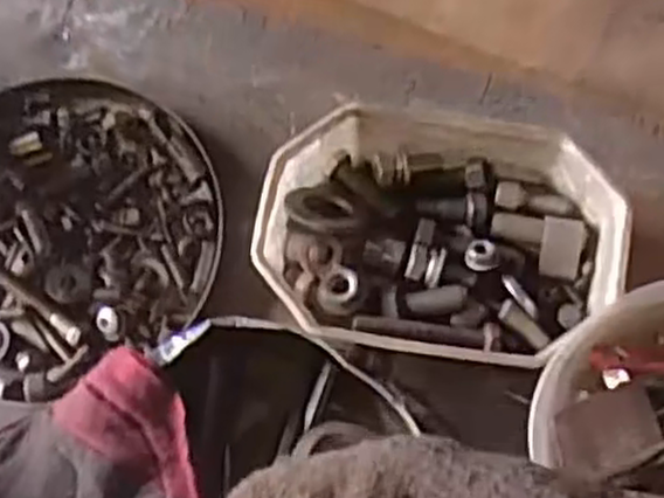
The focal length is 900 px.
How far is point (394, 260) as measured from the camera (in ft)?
1.535

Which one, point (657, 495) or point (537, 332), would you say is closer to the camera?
point (657, 495)

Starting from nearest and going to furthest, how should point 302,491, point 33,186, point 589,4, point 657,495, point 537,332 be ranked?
point 302,491 < point 657,495 < point 537,332 < point 33,186 < point 589,4

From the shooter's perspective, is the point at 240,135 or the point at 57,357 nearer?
the point at 57,357

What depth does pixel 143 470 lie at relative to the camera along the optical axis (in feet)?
1.410

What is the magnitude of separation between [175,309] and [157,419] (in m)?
0.073

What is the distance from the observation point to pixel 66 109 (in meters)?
0.519

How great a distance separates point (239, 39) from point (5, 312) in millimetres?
207

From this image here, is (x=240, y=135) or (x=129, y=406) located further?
(x=240, y=135)

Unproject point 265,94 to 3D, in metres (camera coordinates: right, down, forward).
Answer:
(-0.040, -0.093, 0.544)

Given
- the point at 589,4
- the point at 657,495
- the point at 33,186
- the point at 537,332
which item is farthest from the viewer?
the point at 589,4

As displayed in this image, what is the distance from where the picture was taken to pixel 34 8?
1.775 feet

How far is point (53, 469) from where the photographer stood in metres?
0.434

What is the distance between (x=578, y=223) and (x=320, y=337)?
14.9 cm

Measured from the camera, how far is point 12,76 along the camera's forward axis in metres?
0.531

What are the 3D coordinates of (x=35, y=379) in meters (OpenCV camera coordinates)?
(-0.156, 0.069, 0.478)

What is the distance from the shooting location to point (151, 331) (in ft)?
1.595

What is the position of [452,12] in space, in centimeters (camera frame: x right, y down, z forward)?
(16.4, -32.1, 122.3)

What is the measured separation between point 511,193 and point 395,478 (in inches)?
10.33

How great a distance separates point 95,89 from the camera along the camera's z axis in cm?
52.3

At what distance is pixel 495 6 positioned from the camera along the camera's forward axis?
123.1 cm

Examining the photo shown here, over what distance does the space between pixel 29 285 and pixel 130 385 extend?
0.300 feet

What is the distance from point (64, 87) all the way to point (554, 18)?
0.851 meters
